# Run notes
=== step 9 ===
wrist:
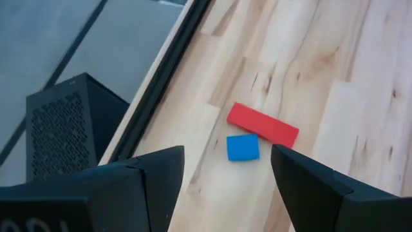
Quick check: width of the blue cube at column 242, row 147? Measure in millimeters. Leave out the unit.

40

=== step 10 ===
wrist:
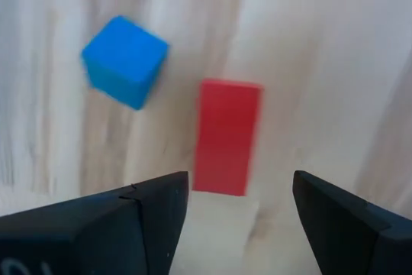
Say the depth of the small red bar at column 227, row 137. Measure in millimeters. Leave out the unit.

127

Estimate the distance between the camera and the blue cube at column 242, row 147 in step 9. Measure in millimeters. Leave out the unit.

260

